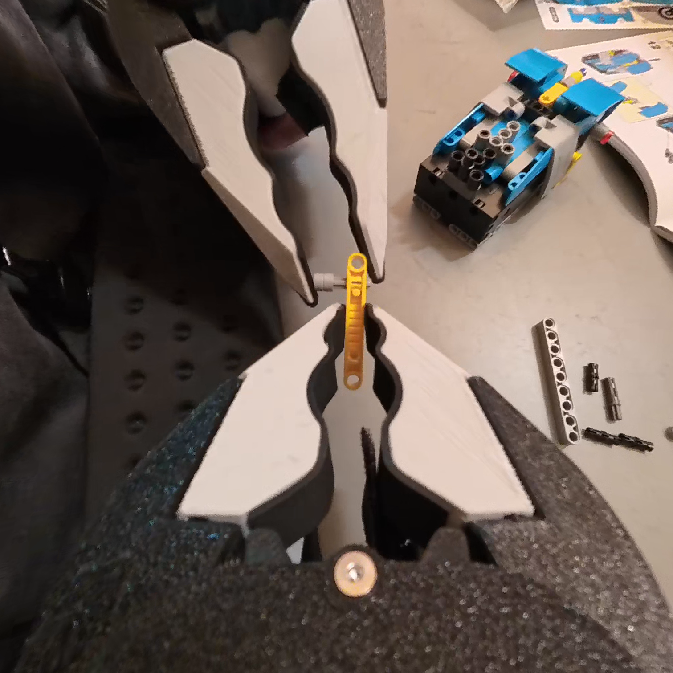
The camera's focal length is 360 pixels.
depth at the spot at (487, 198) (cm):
20.4
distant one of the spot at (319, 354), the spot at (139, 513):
spot at (319, 354)
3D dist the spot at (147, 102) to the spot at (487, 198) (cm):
17.0
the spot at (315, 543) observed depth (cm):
16.4
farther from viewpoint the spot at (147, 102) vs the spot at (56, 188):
spot at (56, 188)
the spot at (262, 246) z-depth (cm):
14.7
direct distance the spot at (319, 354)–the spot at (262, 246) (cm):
6.5
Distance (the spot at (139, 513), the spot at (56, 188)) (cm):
21.5
